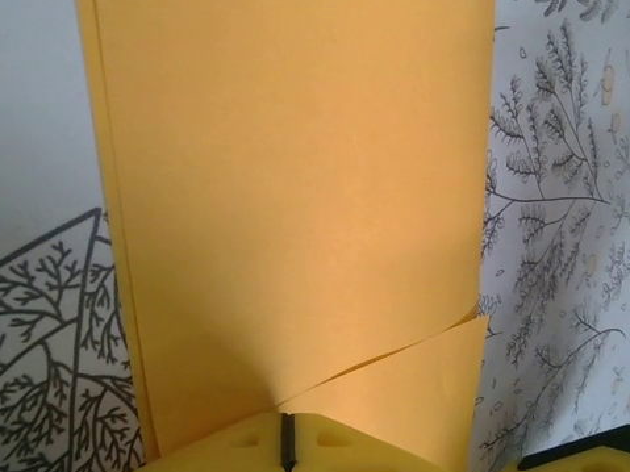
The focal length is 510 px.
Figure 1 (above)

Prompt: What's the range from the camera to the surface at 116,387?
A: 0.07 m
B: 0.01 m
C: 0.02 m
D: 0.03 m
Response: A

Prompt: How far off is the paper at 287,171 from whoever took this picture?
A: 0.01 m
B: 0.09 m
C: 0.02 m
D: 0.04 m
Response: B

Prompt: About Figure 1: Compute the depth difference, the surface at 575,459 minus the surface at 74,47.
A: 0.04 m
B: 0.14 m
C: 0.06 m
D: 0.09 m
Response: D

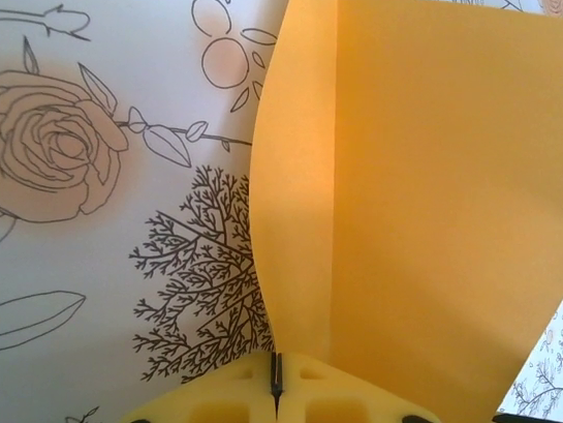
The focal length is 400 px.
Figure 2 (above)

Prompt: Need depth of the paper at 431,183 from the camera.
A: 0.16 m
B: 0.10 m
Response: B

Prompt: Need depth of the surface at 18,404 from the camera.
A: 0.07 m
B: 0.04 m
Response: A

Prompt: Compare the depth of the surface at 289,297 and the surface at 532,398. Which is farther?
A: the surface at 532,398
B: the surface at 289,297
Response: A

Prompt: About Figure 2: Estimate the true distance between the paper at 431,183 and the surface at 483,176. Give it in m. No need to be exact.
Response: 0.01 m

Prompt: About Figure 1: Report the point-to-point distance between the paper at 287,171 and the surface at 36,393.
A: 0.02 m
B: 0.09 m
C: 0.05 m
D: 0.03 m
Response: C

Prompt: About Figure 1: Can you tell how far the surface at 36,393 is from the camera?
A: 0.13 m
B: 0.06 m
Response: B

